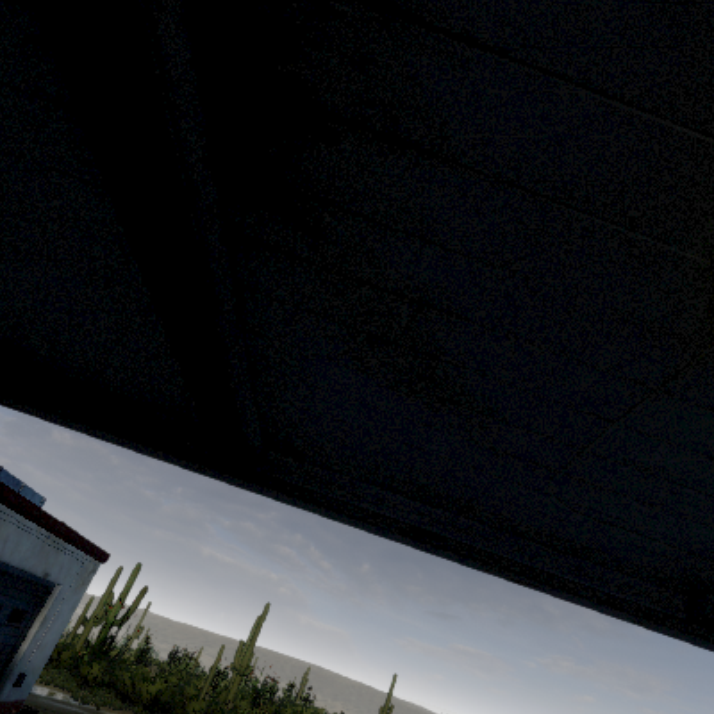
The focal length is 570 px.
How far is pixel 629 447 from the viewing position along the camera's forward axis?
2570mm

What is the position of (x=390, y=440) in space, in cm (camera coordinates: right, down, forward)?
(21, 53, 343)

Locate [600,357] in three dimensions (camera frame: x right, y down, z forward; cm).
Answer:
(95, 1, 215)

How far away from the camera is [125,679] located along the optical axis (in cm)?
3418

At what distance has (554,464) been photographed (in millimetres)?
2968

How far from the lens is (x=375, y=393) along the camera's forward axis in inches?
119

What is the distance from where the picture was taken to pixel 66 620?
43.7 ft

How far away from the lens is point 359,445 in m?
3.65

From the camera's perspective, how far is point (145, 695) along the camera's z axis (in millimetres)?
27628

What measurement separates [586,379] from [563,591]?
90.7 inches

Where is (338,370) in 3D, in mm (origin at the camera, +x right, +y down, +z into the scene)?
(-80, 93, 2954)

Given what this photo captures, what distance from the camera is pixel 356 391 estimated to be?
307cm

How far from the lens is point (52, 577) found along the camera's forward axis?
12135 millimetres
